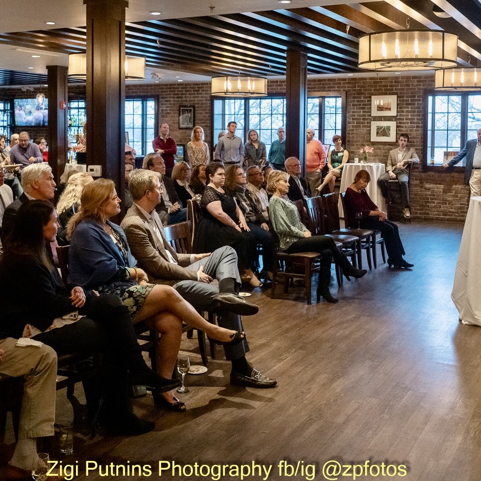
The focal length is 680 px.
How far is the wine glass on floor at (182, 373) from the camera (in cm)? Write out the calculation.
Endpoints: (183, 355), (181, 393)
True size ~ 24.1 cm
Apparent size = sqrt((183 - 181)**2 + (393 - 355)**2) = 38 px
Depth = focal length * true size / apparent size = 680 * 24.1 / 38 = 431.3 cm
